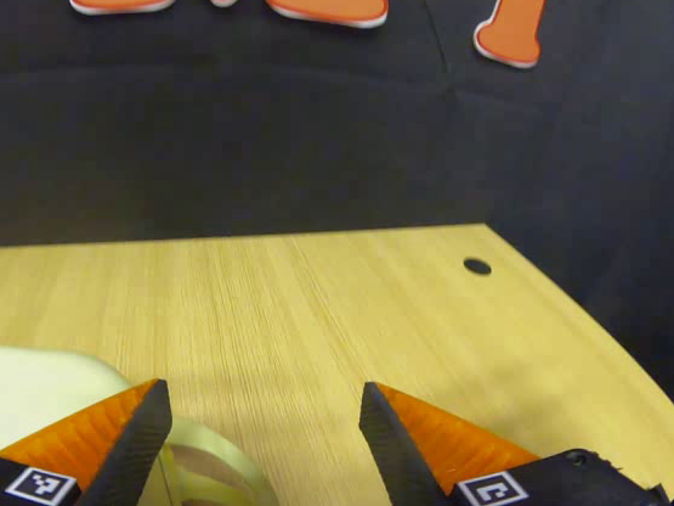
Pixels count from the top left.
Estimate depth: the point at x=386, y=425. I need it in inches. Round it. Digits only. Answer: 5
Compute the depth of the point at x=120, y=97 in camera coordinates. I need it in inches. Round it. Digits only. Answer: 15
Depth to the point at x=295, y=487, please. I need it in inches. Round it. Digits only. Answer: 12
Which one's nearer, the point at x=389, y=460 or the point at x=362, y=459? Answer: point at x=389, y=460
